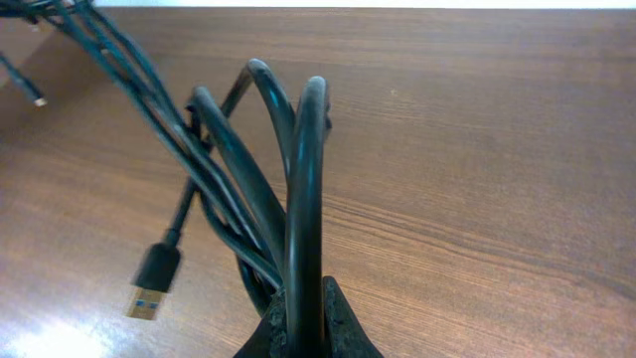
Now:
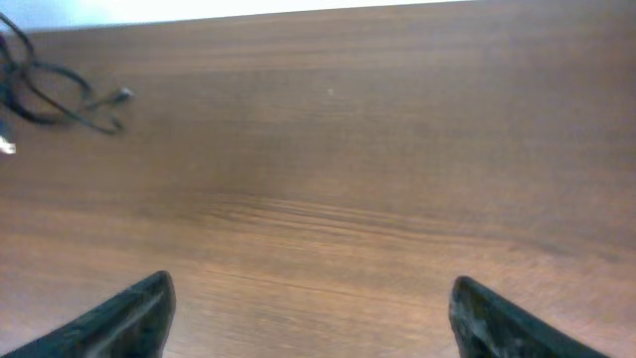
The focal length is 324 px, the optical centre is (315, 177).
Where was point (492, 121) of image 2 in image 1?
[567, 142]
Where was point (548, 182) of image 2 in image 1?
[628, 216]
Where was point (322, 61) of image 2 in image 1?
[387, 60]
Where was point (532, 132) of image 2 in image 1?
[614, 159]
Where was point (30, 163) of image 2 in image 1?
[100, 130]
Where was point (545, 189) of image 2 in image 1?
[623, 223]
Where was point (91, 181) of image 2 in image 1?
[152, 153]
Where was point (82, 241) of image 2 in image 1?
[139, 208]
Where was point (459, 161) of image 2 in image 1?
[525, 180]
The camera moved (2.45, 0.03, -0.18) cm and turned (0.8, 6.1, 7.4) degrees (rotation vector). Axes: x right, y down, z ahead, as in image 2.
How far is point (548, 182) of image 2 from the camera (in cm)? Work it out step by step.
Match in image 1: (628, 216)
Lens distortion: small
Without the rotation = (628, 216) rotated by (-0.8, -6.1, -7.4) degrees = (570, 182)
Disparity in x = 570 - 548 = 22 px
Pixels from centre = 570 - 315 = 255 px
Depth = (focal length * move right - pixels from centre * move ahead) / disparity = (324 * 2.45 - 255 * (-0.18)) / 22 = (793.8 - (-45.9)) / 22 = 839.7 / 22 = 38.2 cm
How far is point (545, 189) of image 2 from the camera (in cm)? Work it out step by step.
Match in image 1: (623, 223)
Lens distortion: small
Without the rotation = (623, 223) rotated by (-0.8, -6.1, -7.4) degrees = (567, 189)
Disparity in x = 567 - 545 = 22 px
Pixels from centre = 567 - 315 = 252 px
Depth = (focal length * move right - pixels from centre * move ahead) / disparity = (324 * 2.45 - 252 * (-0.18)) / 22 = (793.8 - (-45.36)) / 22 = 839.16 / 22 = 38.1 cm
